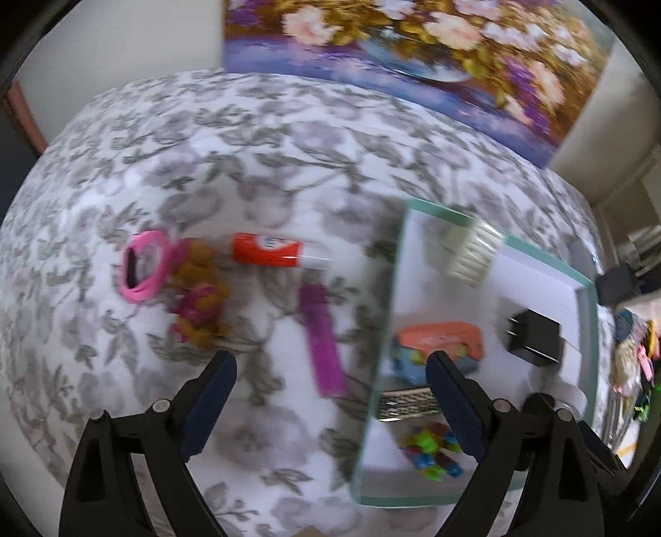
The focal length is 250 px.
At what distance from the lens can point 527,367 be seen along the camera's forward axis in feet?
0.594

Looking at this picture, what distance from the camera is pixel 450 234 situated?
208 millimetres

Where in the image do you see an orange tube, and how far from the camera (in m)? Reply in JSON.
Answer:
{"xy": [269, 250], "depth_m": 0.176}

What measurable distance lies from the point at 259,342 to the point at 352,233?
0.115 m

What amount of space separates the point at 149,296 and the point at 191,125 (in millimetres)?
233

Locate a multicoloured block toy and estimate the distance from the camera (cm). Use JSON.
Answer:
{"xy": [432, 452], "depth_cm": 12.3}

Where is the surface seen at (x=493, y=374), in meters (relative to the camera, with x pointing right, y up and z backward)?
(0.144, -0.079, -0.177)

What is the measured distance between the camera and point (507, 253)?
0.700 ft

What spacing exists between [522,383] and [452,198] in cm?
20.2

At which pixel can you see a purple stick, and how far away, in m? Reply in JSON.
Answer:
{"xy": [322, 339], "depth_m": 0.172}

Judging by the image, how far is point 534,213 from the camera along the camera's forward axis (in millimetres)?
247

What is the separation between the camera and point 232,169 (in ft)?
0.730

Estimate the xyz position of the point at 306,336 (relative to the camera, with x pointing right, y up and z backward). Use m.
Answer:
(-0.017, -0.037, -0.180)

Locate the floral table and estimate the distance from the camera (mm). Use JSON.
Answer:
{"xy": [248, 165], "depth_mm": 224}

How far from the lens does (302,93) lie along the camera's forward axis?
281 mm

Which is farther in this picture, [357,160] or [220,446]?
[357,160]

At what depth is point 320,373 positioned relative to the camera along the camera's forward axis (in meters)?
0.164

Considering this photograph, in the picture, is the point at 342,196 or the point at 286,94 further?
the point at 286,94

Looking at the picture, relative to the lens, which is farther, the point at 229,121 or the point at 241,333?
the point at 229,121

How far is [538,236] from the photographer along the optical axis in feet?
0.787

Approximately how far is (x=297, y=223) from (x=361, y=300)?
0.274 ft
